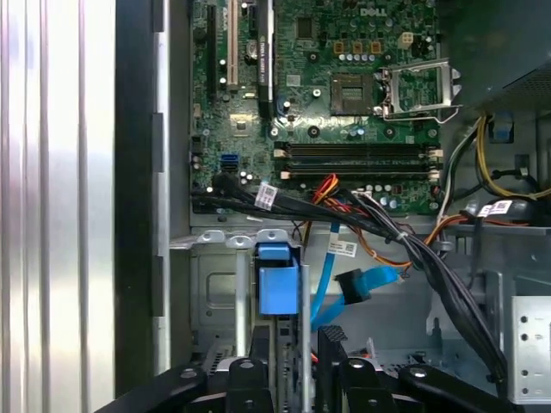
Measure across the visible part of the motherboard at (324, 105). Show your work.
Real span ≈ 23.1 cm
Endpoints: (193, 103), (436, 108)
Span in pixels = √((436 - 193)² + (108 - 103)²) = 243 px
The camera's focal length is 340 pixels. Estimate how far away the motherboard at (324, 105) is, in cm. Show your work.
Depth = focal length × real span / span in pixels = 340 × 23.1 / 243 = 32.3 cm
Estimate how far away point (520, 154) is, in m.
0.35
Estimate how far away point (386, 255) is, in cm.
34.3
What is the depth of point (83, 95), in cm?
34.9
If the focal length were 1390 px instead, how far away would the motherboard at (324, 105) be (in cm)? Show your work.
Depth = focal length × real span / span in pixels = 1390 × 23.1 / 243 = 132.1 cm
